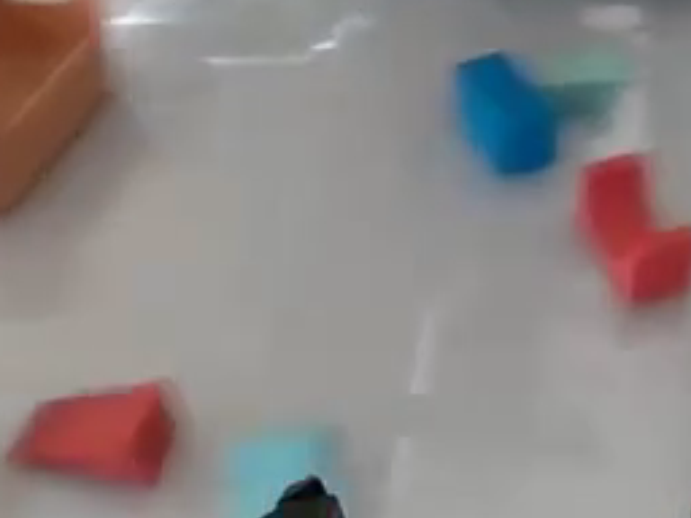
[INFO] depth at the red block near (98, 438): 0.305 m
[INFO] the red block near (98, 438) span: 0.060 m
